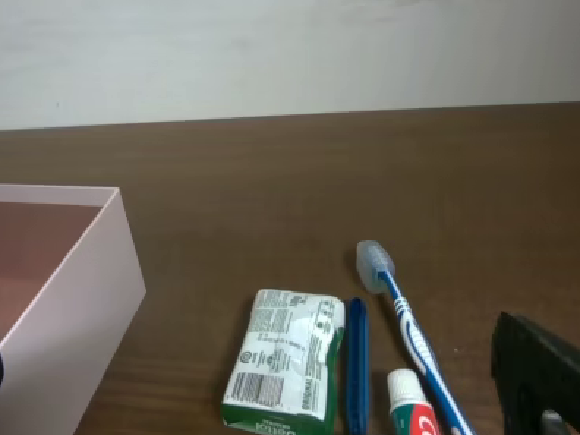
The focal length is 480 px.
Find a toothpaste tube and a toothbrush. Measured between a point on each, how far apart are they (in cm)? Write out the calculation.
Toothpaste tube: at (412, 410), depth ≈ 22.9 cm
Toothbrush: at (375, 265), depth ≈ 32.5 cm
Gap in the image plane ≈ 5.3 cm
Depth gap = 32.5 - 22.9 = 9.6 cm
Straight-line distance = √(gap in the image plane² + depth gap²) = √(5.3² + 9.6²) = 11.0 cm
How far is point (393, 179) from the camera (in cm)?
45.9
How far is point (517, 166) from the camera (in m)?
0.456
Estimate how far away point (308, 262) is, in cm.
36.8
